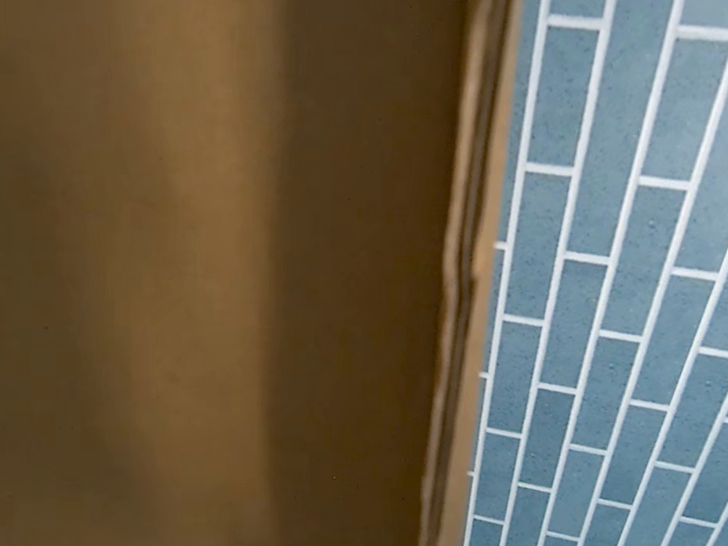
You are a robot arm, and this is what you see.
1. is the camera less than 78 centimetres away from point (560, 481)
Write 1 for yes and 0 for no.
1
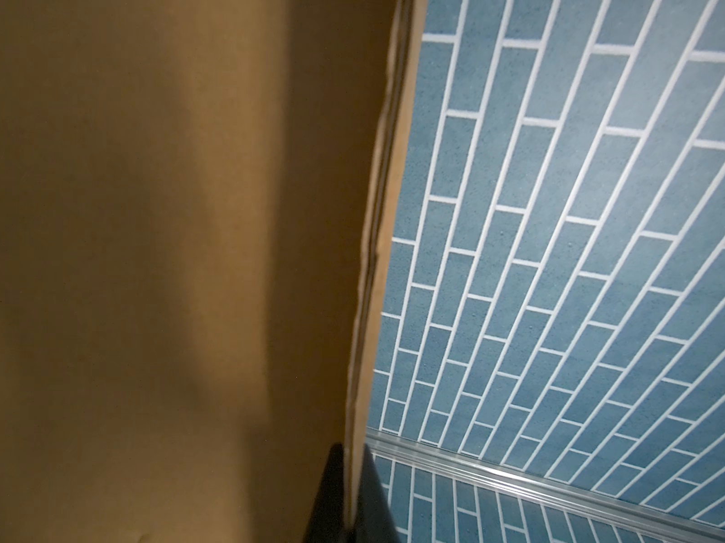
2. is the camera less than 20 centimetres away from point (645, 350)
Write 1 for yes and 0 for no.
0
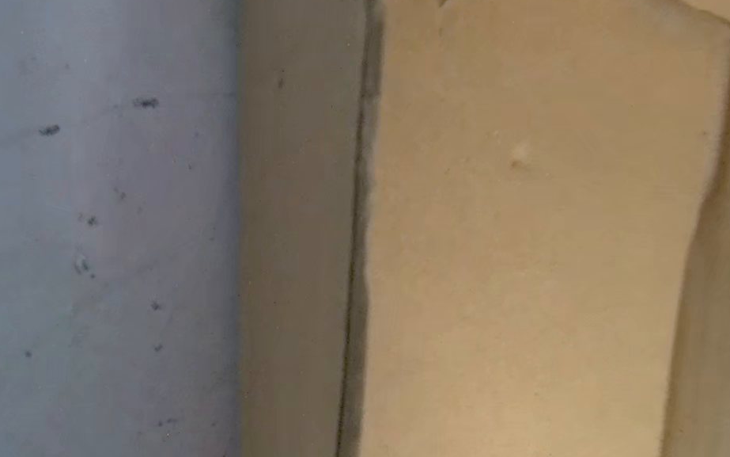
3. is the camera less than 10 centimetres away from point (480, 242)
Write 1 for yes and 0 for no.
0
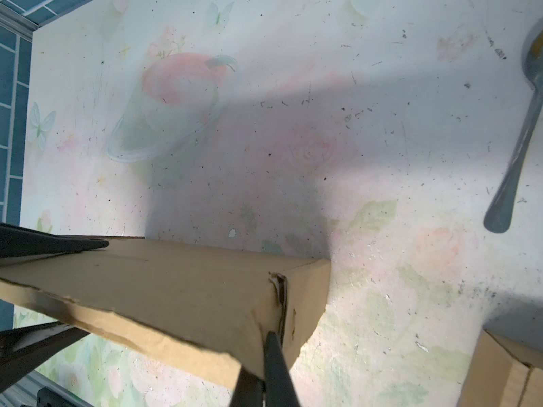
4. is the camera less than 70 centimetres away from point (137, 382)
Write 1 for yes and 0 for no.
1
